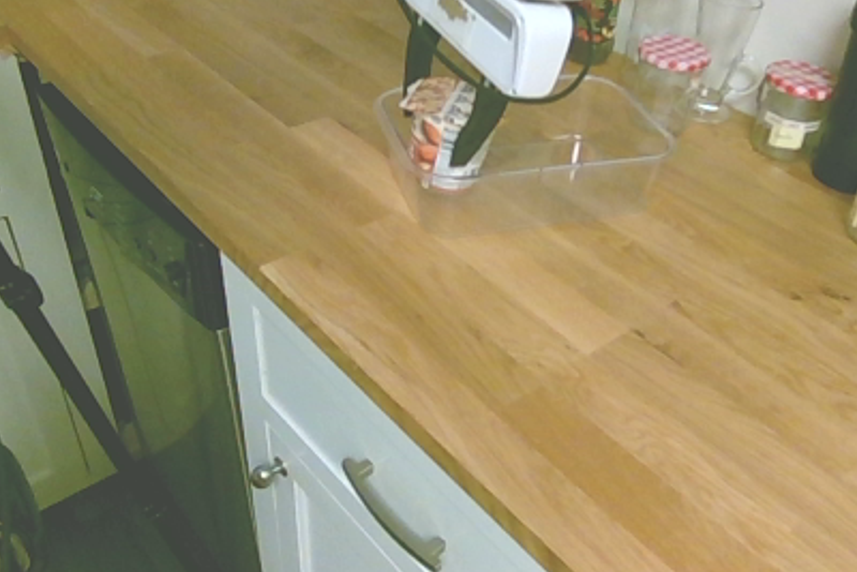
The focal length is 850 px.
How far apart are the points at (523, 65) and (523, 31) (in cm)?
2.5
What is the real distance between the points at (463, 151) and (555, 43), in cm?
13.4
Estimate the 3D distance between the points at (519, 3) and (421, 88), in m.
0.183
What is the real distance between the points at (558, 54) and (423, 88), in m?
0.176
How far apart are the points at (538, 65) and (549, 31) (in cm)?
2.6
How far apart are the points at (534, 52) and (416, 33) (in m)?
0.166
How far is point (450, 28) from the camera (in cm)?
70.3
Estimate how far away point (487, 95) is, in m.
0.690
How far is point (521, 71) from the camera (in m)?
0.639
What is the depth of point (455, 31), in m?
0.699
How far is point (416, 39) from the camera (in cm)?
75.6
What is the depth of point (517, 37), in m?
0.640
